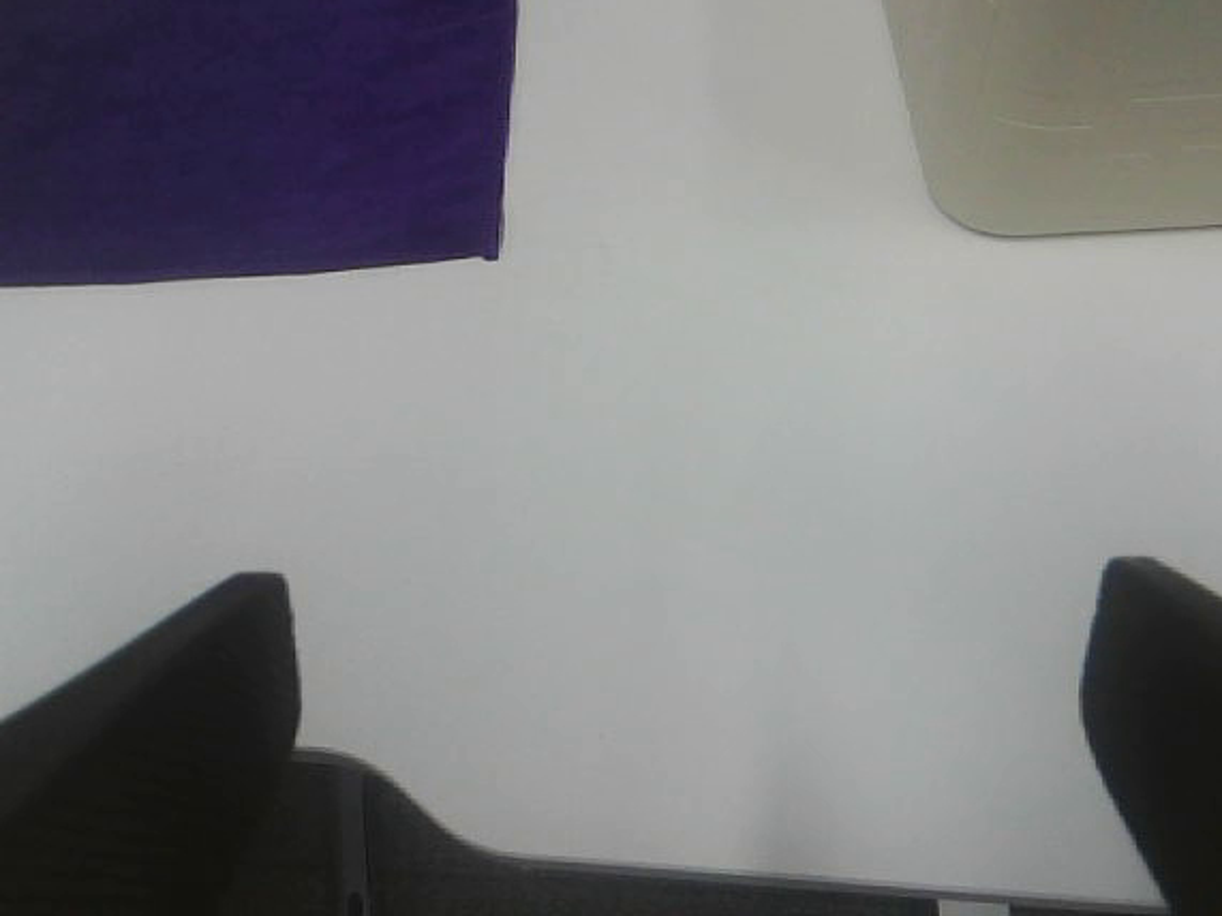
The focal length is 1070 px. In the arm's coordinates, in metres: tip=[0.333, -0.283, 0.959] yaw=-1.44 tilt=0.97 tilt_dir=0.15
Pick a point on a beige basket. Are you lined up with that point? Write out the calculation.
Beige basket: at (1133, 63)
Going straight down, the gripper lands: below the picture
Gap right in the picture ≈ 0.143 m
Gap up in the picture ≈ 0.229 m
Picture right, in the arm's axes = (cos(yaw), sin(yaw)) = (cos(-1.44), sin(-1.44)) = (0.130, -0.991)
Picture up, in the arm's axes = (-sin(yaw), cos(yaw)) = (0.991, 0.130)
Move = gap right × picture right + gap up × picture up = 0.143 × (0.130, -0.991) + 0.229 × (0.991, 0.130) = (0.246, -0.112) m
Goal = tip + move = (0.333, -0.283) + (0.246, -0.112) = (0.579, -0.395) m
Length of the move = √(0.246² + (-0.112)²) = 0.270 m
Lined up (within 0.02 m)? 0.270 ≥ 0.02, so no
